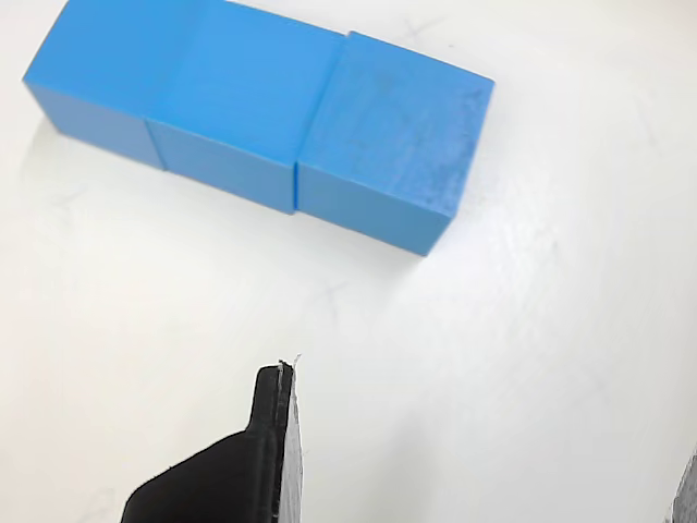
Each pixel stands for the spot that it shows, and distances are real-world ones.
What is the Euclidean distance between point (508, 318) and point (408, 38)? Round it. ~12 centimeters
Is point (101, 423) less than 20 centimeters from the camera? no
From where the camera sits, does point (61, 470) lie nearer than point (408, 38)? yes
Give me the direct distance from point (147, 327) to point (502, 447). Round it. The distance is about 14 centimeters.
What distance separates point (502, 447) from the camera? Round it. Maybe 26 centimeters.
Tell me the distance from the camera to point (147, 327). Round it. Depth: 26 centimeters.
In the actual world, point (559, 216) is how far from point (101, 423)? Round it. My estimate is 19 centimeters.
